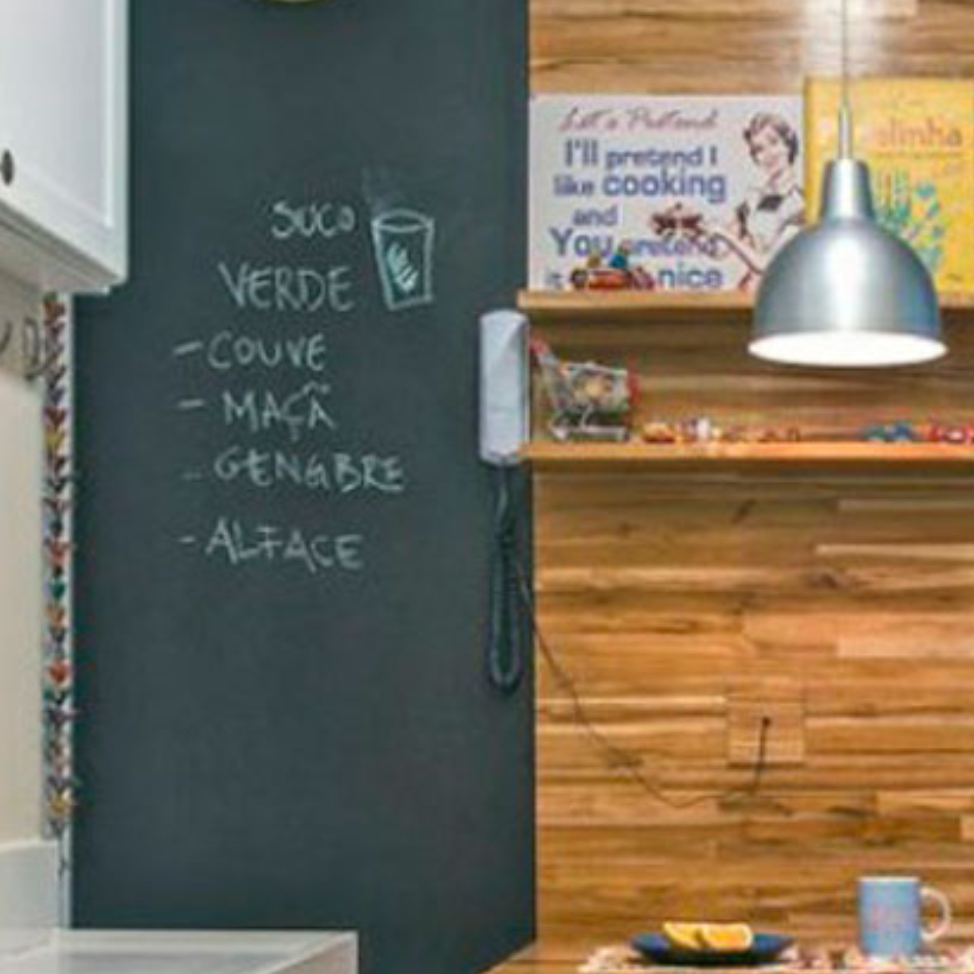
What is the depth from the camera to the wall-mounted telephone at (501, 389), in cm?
296.1
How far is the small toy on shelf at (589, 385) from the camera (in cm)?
296.3
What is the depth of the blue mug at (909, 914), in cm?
273.8
